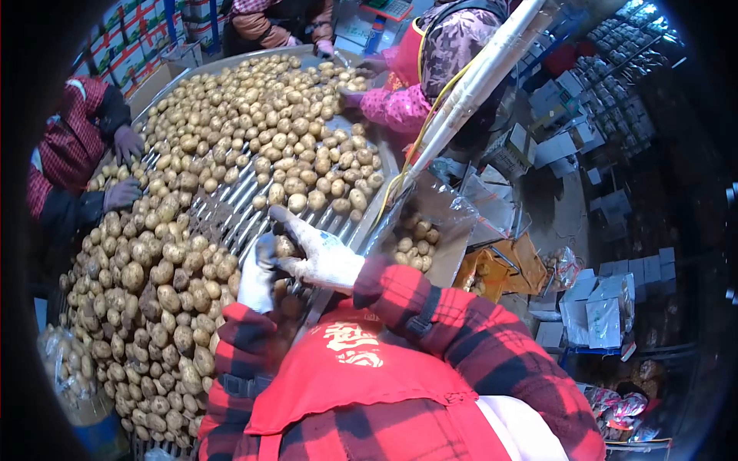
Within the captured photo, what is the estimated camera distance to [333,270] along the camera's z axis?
313 millimetres

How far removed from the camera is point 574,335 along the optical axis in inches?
60.63

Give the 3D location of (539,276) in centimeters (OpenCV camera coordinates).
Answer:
(109.5, 22.3, 136.9)

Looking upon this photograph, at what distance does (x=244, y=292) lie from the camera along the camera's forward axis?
30.8 cm

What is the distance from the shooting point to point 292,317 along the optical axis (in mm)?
498

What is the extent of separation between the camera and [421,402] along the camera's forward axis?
0.15 meters

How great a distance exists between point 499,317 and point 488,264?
0.78m

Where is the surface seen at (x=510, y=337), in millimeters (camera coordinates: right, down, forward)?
(146, 106, 225)

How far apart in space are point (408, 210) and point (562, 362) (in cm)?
229.7

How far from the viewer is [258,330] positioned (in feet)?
0.95

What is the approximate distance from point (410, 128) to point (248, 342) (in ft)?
1.84

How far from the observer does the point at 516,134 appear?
178.1cm

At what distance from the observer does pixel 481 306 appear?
303 mm

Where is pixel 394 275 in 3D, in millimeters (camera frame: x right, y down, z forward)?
(16, 41, 314)

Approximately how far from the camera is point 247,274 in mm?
315

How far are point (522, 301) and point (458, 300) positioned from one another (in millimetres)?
2067

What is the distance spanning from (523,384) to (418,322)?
0.18m
